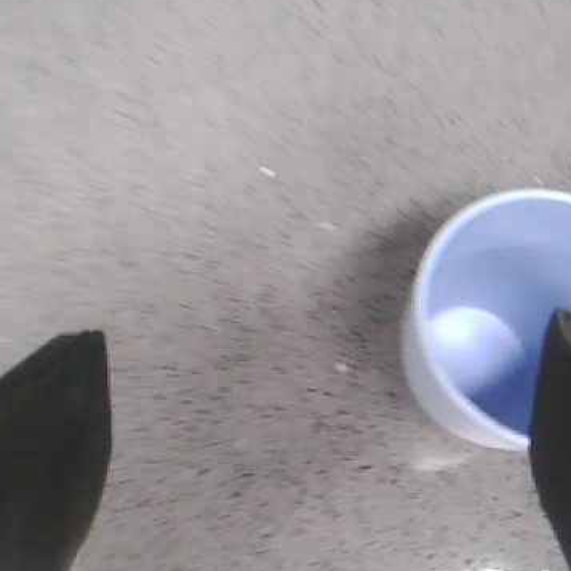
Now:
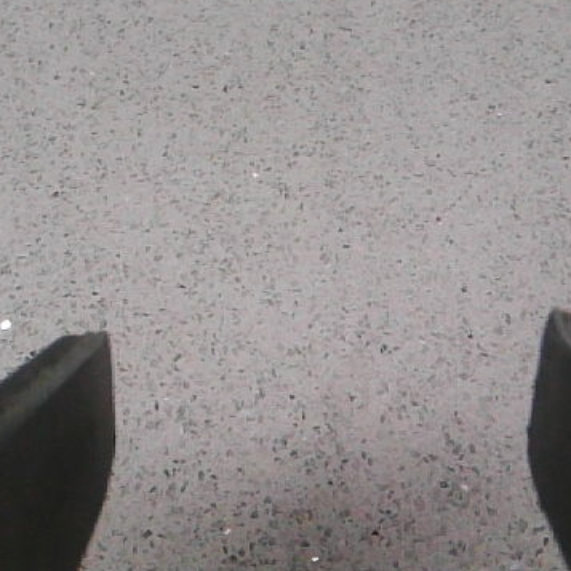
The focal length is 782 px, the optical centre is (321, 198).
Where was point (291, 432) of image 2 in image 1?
out of view
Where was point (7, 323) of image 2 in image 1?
out of view
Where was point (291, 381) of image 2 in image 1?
out of view
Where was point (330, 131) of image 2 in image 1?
out of view
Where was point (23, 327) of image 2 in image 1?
out of view
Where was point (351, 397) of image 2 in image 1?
out of view
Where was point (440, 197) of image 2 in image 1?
out of view
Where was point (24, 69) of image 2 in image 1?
out of view
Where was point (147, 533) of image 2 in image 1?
out of view
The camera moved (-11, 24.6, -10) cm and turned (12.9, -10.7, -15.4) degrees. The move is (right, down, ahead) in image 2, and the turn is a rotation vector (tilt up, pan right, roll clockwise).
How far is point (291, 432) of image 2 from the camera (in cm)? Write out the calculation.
Match in image 1: out of view, so can't triangulate
Depth by eye ≈ 27.9 cm
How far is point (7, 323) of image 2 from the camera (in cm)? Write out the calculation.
Match in image 1: out of view, so can't triangulate
Depth by eye ≈ 30.1 cm
